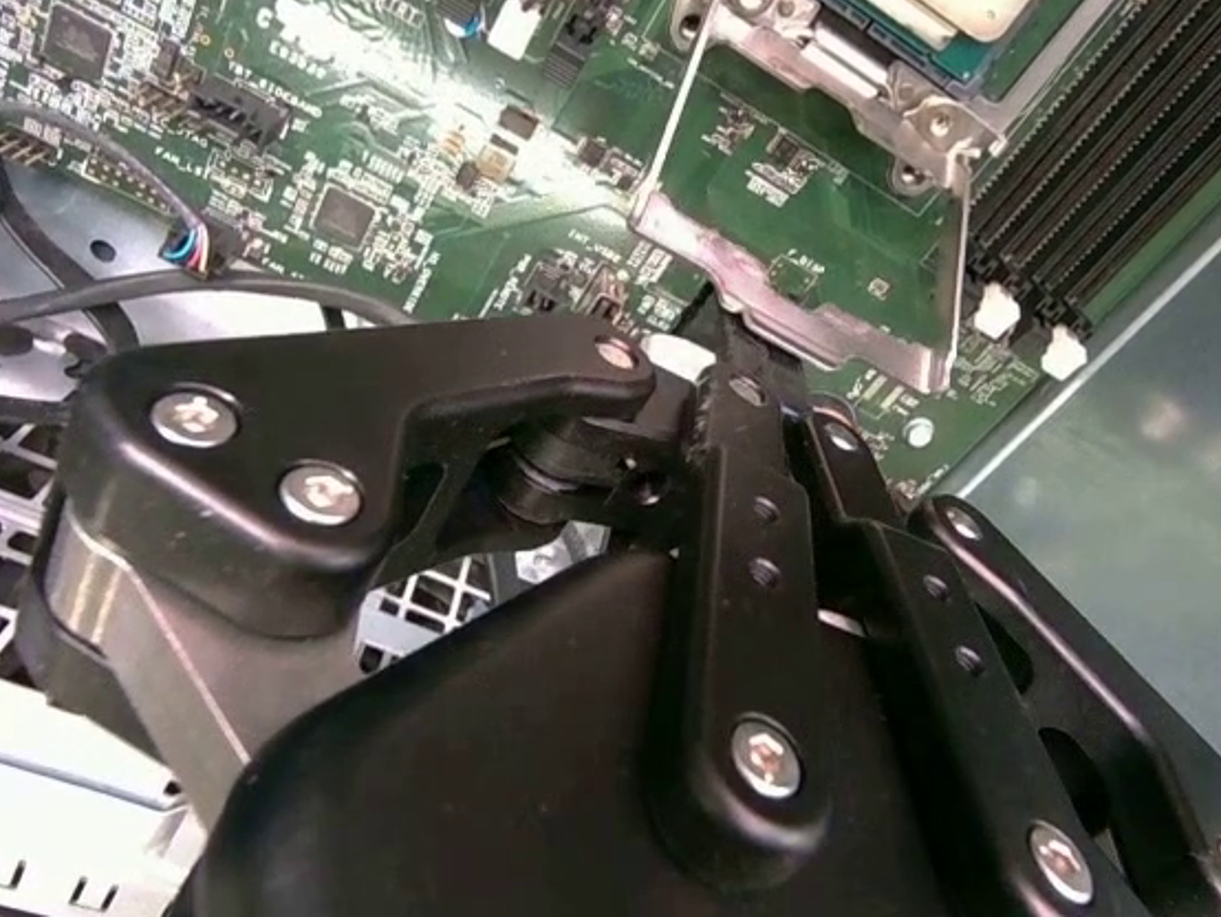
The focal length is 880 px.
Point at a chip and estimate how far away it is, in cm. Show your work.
Pixel: (78, 40)
Edge pixels: (44, 33), (108, 54)
Size in the image = √((108 - 44)² + (54 - 33)²) = 67 px
True size ≈ 1.2 cm
Distance = focal length · true size / size in the image = 880 · 1.2 / 67 = 15.8 cm
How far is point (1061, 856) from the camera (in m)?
0.066
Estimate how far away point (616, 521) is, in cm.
11.2
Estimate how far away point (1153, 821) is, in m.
0.085
